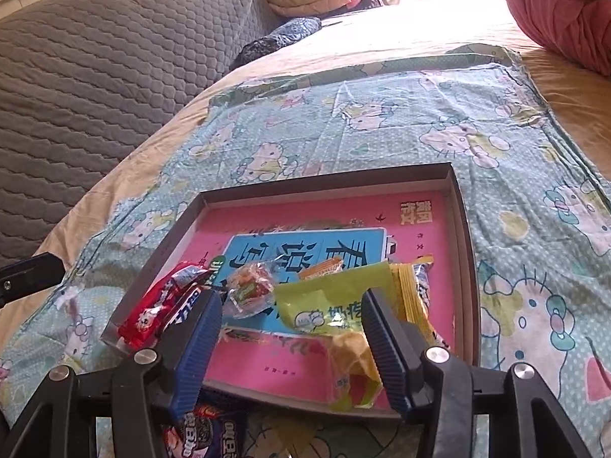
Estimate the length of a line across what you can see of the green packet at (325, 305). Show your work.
Actual size: about 7.8 cm
Endpoints: (279, 316), (395, 291)
Size in the image = sqrt((395 - 279)^2 + (316 - 291)^2) = 119 px
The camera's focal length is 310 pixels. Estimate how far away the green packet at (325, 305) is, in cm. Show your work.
Depth = focal length * actual size / size in the image = 310 * 7.8 / 119 = 20.3 cm
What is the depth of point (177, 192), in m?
0.470
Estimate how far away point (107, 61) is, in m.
0.680
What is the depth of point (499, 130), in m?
0.324
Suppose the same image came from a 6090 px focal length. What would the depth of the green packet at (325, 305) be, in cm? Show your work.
Depth = focal length * actual size / size in the image = 6090 * 7.8 / 119 = 399.2 cm
